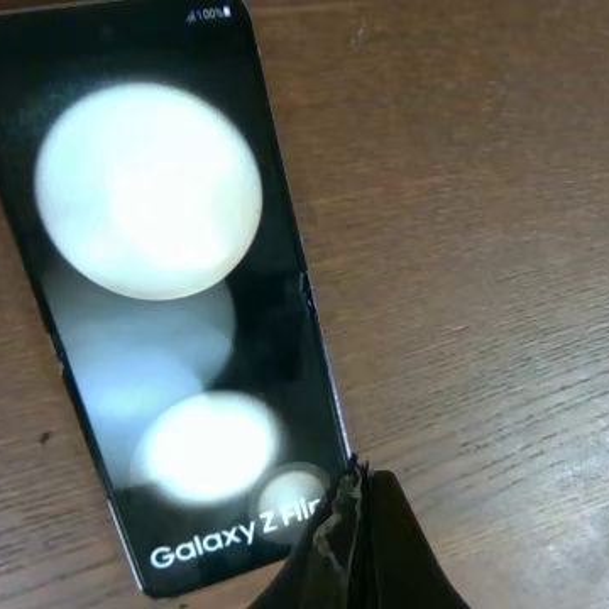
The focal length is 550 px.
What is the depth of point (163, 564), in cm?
16.4
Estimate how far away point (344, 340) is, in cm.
17.5
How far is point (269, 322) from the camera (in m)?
0.161
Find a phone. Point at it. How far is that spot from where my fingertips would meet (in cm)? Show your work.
Where the fingertips would meet: pixel (368, 500), depth ≈ 9.5 cm
Phone: pixel (115, 93), depth ≈ 13.9 cm
Forward = object depth − fingertip depth = 13.9 − 9.5 = 4.4 cm
Right of the fingertips ≈ -6.5 cm
Down from the fingertips ≈ -8.8 cm
Total distance = √(forward² + right² + down²) = √(4.4² + (-6.5)² + (-8.8)²) = 11.8 cm
